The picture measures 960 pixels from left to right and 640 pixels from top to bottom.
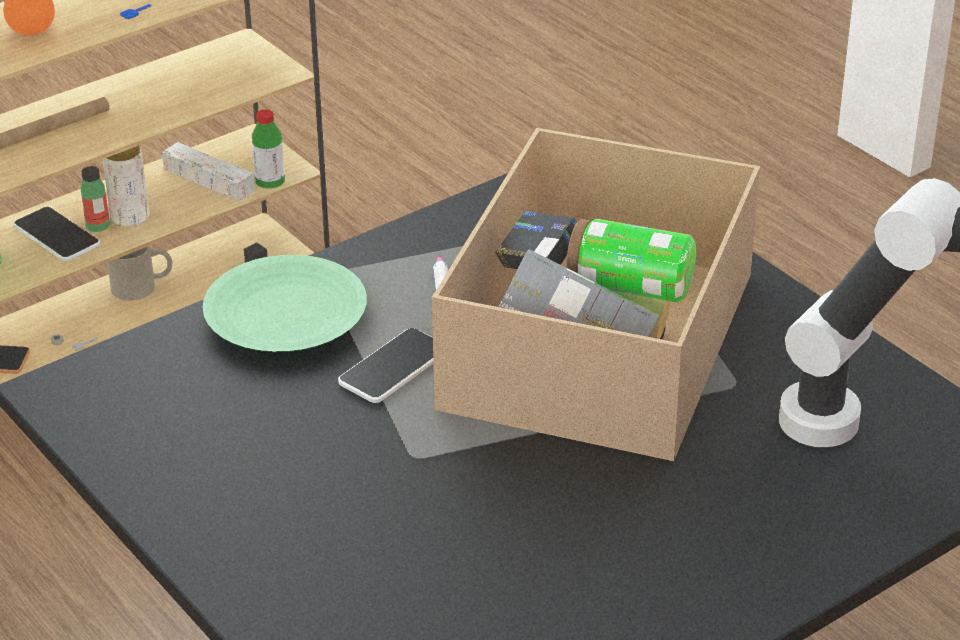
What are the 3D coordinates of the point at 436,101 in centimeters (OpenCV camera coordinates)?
(-9.2, -46.1, 430.7)

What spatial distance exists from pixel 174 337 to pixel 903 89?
1883mm

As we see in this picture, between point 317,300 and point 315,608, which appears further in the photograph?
point 317,300

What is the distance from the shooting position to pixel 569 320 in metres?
2.43

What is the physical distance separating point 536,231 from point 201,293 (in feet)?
4.44

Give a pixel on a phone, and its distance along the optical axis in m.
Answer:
(390, 366), 2.545 m

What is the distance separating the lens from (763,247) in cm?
386.4

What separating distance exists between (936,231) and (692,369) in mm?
365

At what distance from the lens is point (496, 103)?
429.8cm

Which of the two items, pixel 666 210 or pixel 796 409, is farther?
pixel 666 210

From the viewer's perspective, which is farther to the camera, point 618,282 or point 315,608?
point 618,282

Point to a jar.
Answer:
(633, 259)

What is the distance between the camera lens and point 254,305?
2.66 metres

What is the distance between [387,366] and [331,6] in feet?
7.39

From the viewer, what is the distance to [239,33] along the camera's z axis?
12.146ft

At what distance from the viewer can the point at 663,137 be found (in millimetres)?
4184

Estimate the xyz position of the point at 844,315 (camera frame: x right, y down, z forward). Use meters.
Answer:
(0.414, -0.005, 2.317)

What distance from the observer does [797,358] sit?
2378 millimetres

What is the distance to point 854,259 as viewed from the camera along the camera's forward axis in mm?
3830
